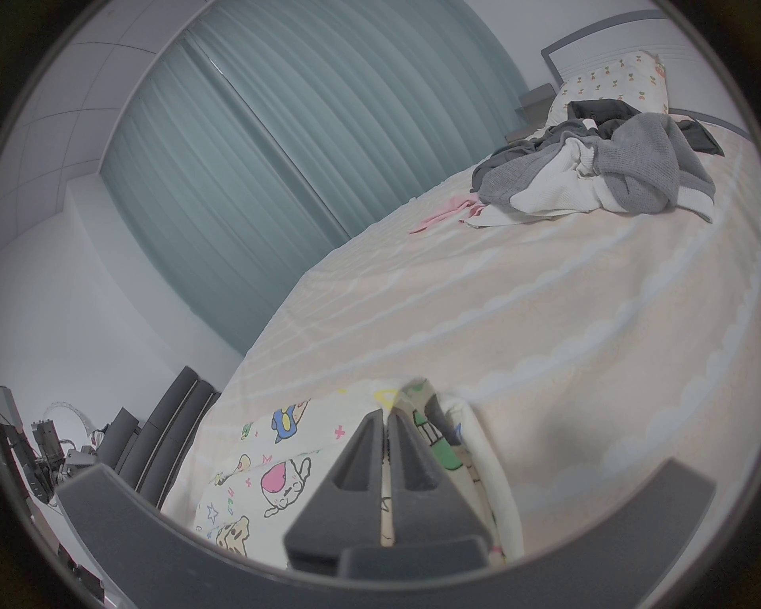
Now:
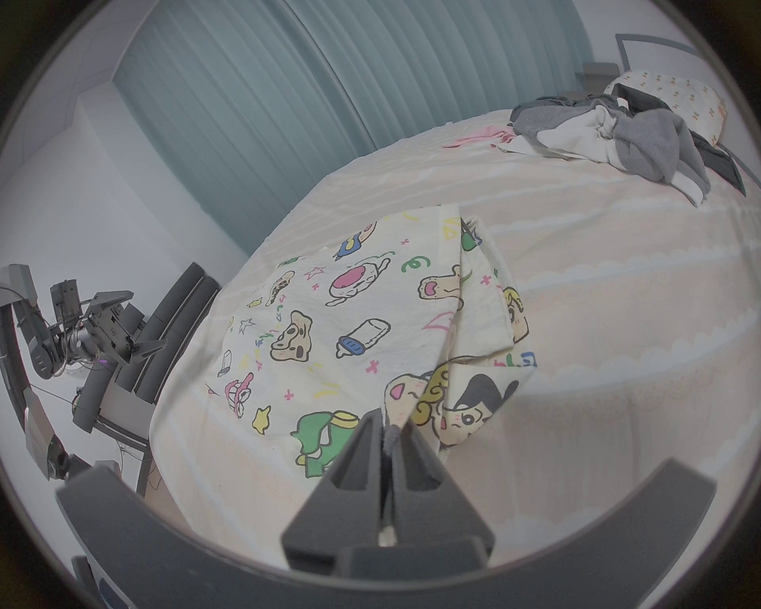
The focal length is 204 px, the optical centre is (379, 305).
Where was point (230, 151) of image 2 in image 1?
[213, 254]
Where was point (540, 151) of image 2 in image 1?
[518, 218]
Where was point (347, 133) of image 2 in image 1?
[319, 227]
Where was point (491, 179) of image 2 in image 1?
[471, 279]
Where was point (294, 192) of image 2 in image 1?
[278, 290]
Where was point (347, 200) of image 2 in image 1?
[319, 315]
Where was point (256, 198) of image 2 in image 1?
[243, 299]
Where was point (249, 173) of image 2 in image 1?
[232, 275]
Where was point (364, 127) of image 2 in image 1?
[334, 219]
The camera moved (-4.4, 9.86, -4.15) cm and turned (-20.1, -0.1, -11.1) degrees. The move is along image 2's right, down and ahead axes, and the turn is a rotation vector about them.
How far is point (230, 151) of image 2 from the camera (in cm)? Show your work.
Match in image 1: (213, 254)
Lens distortion: too large to triangulate
Estimated depth ~ 111.6 cm
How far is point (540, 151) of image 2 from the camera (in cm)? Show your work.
Match in image 1: (518, 218)
Lens distortion: too large to triangulate
Estimated depth ~ 24.2 cm
